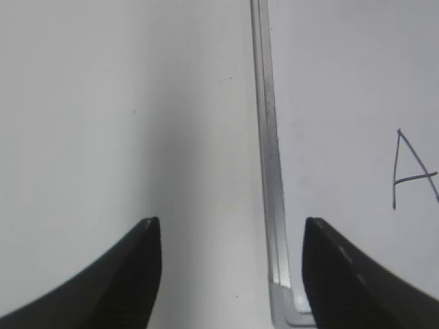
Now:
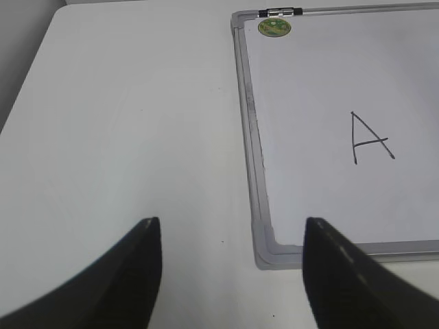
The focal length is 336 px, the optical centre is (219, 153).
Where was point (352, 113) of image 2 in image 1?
[398, 131]
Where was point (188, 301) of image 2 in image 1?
out of view
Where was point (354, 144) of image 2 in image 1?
[395, 181]
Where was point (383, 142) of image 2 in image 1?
[430, 178]
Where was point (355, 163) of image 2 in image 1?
[393, 208]
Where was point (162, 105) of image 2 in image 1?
[159, 109]
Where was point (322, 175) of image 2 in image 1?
[353, 224]
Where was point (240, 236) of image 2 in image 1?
[256, 300]
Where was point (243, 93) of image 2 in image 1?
[261, 92]
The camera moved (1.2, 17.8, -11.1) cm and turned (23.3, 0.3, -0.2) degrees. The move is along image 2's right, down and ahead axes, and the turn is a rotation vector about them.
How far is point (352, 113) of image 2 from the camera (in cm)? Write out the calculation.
In image 1: (398, 131)
Lens distortion: small
Corrected for the turn = (398, 131) rotated by (-23.3, -0.3, 0.2) degrees = (406, 273)
Disparity in y = 273 - 113 = 160 px
Pixels from centre = 273 - 153 = 120 px
Depth = (focal length * move down - pixels from centre * move ahead) / disparity = (336 * 17.8 - 120 * (-11.1)) / 160 = (5980.8 - (-1332)) / 160 = 7312.8 / 160 = 45.7 cm
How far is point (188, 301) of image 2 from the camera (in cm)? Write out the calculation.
In image 1: out of view, so can't triangulate
Depth ≈ 32.4 cm
